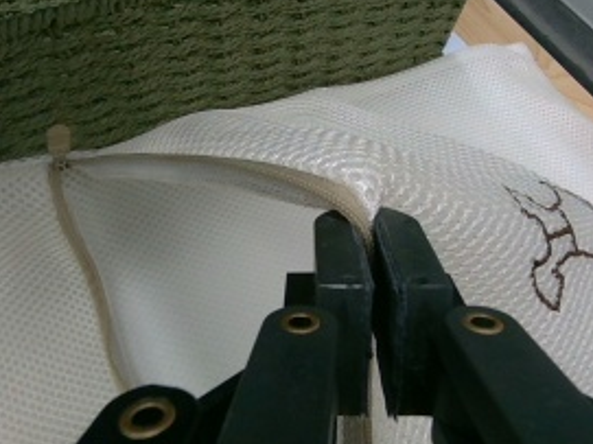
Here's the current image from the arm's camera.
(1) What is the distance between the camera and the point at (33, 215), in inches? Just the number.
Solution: 9.8
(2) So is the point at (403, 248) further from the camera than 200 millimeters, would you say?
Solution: No
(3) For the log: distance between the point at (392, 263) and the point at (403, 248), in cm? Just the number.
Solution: 0.6
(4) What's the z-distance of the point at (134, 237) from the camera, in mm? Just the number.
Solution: 253
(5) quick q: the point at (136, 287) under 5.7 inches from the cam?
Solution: No
